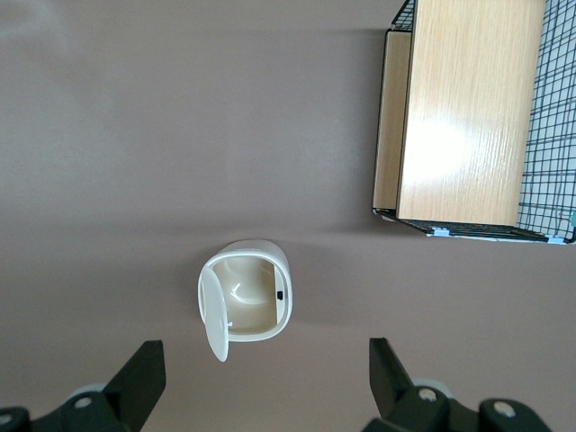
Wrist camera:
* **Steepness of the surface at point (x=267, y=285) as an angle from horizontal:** 2°
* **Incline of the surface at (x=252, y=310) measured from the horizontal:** 86°
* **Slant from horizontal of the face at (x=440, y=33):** 1°
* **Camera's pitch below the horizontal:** 84°
